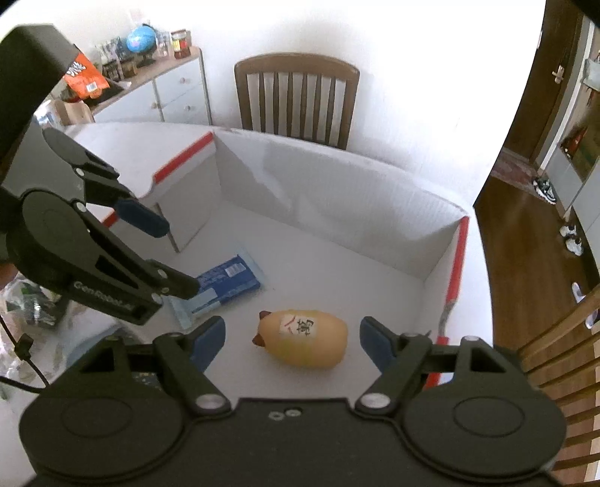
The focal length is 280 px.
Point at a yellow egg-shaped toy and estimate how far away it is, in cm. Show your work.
Pixel: (306, 339)
Endpoints: (257, 334), (347, 342)
Apparent size = sqrt((347 - 257)**2 + (342 - 334)**2) = 90 px
Actual size ~ 6.9 cm
Distance = focal length * actual size / apparent size = 280 * 6.9 / 90 = 21.5 cm
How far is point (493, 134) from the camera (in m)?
0.76
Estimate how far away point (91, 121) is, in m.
0.56
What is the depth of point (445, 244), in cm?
23.2
